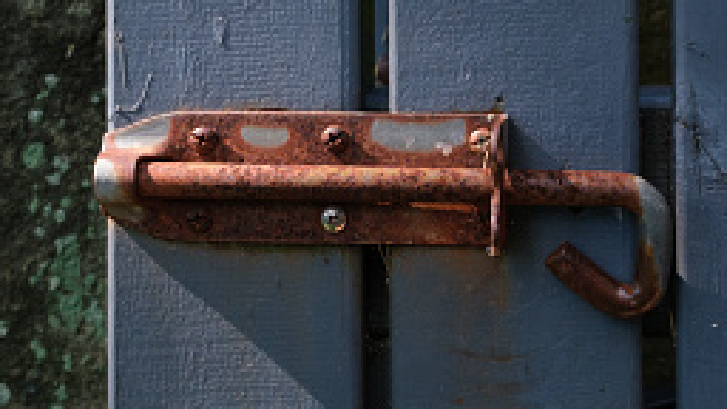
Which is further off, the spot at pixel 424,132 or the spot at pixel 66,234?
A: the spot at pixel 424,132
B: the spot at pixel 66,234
B
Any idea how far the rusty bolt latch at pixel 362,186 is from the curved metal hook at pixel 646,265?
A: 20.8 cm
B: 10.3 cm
B
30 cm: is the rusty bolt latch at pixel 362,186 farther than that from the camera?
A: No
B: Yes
B
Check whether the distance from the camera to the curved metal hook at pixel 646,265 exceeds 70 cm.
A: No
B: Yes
A
